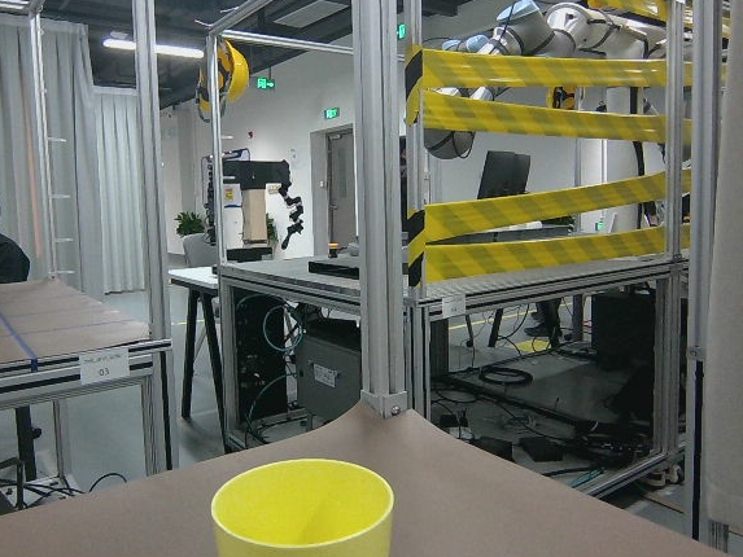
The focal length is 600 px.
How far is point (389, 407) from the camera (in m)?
0.591
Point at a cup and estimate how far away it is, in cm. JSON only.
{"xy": [311, 511], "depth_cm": 29.8}
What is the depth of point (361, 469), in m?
0.289
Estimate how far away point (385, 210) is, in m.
0.576
